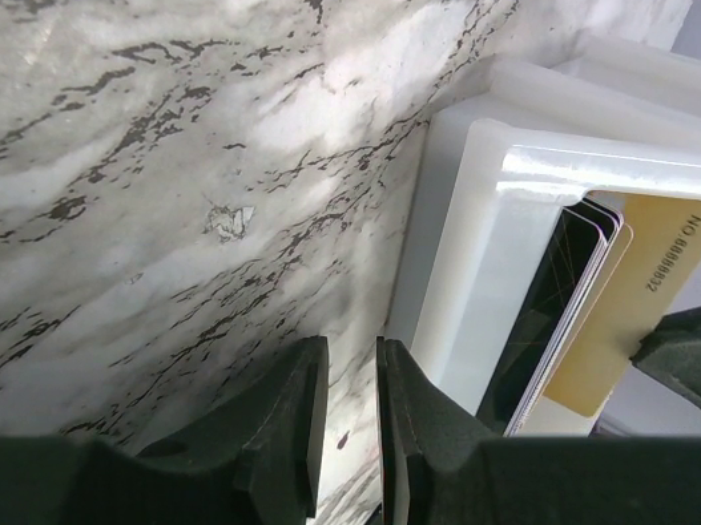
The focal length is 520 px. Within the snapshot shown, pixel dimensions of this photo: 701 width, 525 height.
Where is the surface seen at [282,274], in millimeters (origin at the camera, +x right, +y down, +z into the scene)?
(-16, 3, 124)

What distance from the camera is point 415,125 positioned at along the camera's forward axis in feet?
0.47

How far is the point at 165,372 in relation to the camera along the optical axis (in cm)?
10.6

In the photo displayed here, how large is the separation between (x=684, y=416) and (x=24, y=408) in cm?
79.1

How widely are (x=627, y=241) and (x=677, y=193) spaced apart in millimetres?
22

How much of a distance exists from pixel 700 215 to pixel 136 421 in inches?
5.50

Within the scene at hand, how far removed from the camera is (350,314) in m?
0.16

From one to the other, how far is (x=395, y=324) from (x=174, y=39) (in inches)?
5.17

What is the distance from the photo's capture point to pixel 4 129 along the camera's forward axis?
0.06m

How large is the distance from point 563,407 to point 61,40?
0.18 meters

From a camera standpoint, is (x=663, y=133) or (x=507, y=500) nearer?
(x=507, y=500)

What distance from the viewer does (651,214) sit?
0.13 meters

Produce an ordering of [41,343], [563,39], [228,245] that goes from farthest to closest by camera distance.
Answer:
[563,39]
[228,245]
[41,343]

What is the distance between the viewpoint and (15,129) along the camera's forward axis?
0.211 ft

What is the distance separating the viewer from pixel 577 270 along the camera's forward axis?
0.434 ft

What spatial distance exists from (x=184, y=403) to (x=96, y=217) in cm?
5.3

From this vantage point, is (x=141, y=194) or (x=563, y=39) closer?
(x=141, y=194)

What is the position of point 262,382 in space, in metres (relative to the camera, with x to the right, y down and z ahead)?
(-0.018, 0.024, 0.106)

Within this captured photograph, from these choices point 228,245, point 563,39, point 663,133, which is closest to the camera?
point 228,245

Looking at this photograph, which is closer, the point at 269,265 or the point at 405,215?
the point at 269,265

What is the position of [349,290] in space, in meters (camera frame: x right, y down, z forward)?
(0.000, 0.008, 0.156)

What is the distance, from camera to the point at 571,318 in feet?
0.47

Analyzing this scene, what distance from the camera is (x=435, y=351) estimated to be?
0.469 feet
